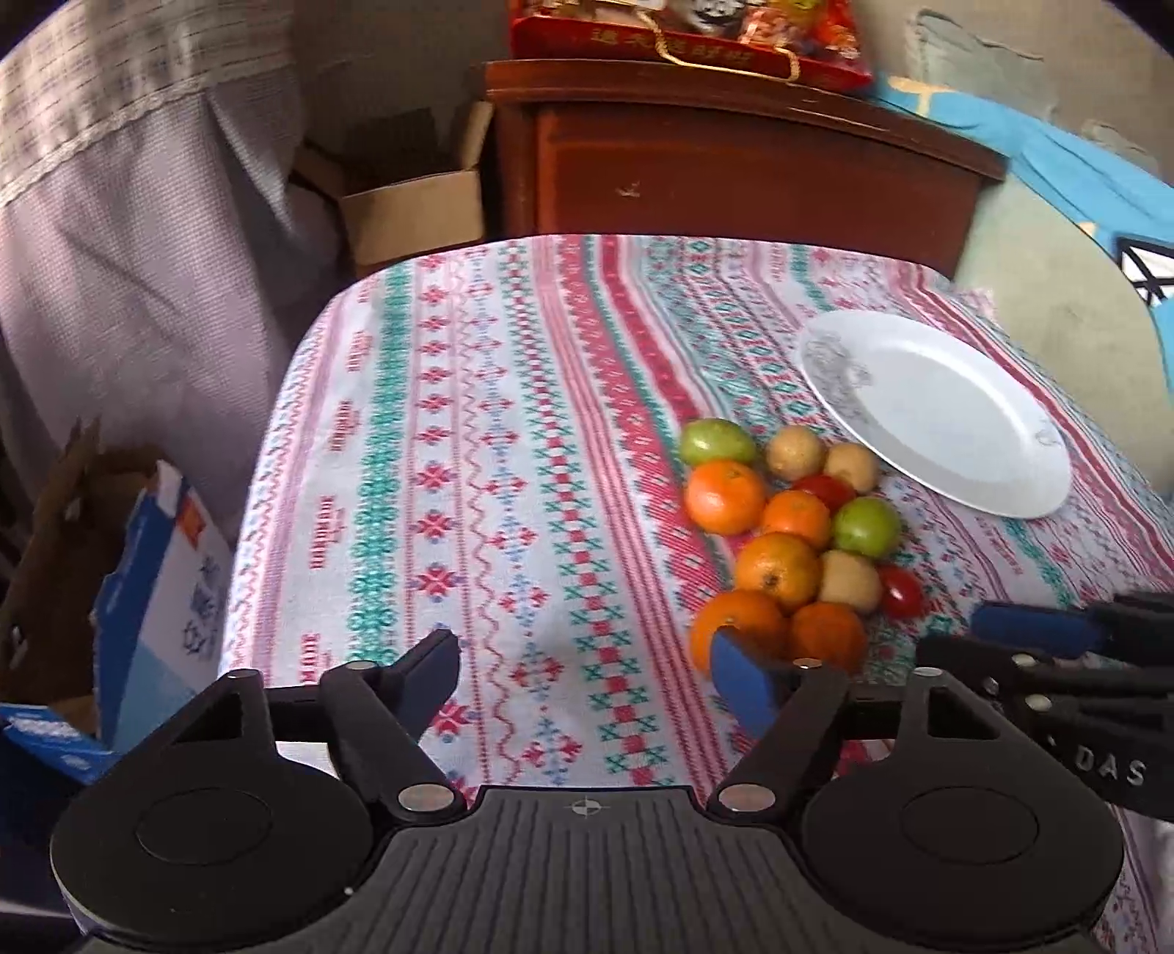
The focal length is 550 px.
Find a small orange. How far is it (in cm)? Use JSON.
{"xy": [723, 492], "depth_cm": 21.4}
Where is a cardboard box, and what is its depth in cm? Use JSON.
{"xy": [397, 220], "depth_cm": 42.1}
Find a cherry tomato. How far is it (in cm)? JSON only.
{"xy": [902, 601], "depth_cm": 18.8}
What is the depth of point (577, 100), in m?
0.28
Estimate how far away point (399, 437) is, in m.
0.26
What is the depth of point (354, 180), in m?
0.57
